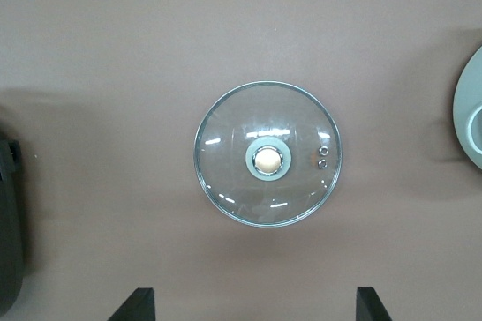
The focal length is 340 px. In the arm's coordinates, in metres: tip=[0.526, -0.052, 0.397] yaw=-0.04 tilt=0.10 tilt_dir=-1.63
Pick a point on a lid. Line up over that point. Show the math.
Lid: pixel (268, 151)
Where the gripper would land: (271, 163)
Gap right in the picture ~ -0.004 m
Gap up in the picture ~ 0.019 m
Picture right, in the arm's axes = (cos(yaw), sin(yaw)) = (cos(-0.04), sin(-0.04)) = (0.999, -0.040)
Picture up, in the arm's axes = (-sin(yaw), cos(yaw)) = (0.040, 0.999)
Move = gap right * picture right + gap up * picture up = -0.004 * (0.999, -0.040) + 0.019 * (0.040, 0.999) = (-0.003, 0.019) m
Goal = tip + move = (0.526, -0.052) + (-0.003, 0.019) = (0.523, -0.033) m
Length of the move = sqrt((-0.003)**2 + 0.019**2) = 0.019 m
Lined up already (within 0.02 m)? 0.019 < 0.02, so yes
